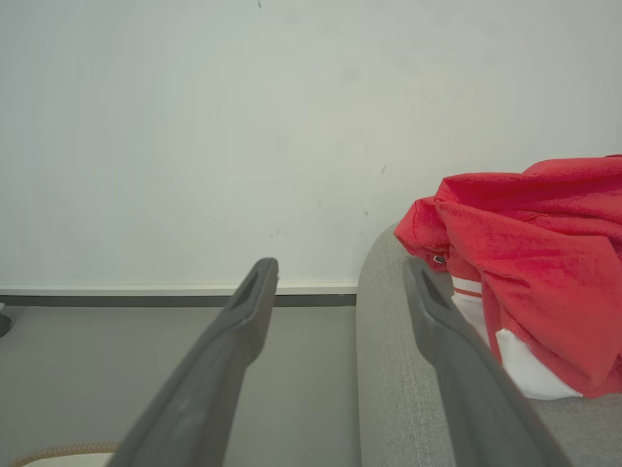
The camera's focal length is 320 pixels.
depth of the point at (264, 437): 50.9 centimetres
Euclidean the point at (292, 251)–the point at (205, 216): 17.8 centimetres
estimated 3D distance, the point at (608, 205) to the clothing at (585, 279): 6.1 centimetres
the point at (43, 353) z-depth: 70.9 centimetres
lens-to-clothing at (585, 279) distance: 16.5 centimetres
the point at (608, 205) depth: 18.3 centimetres
lens-to-point at (205, 216) distance: 63.5 centimetres
the point at (43, 353) to the point at (264, 437) dist: 54.5 centimetres
